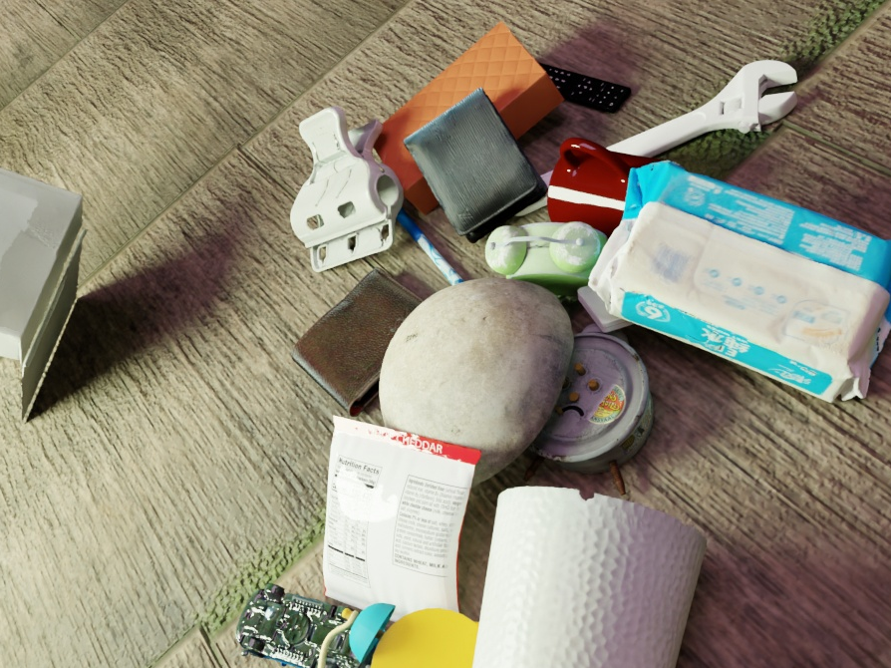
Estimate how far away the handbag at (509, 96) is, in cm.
89.2
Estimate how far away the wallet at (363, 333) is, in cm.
82.0
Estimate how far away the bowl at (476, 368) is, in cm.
69.2
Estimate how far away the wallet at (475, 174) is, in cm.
82.5
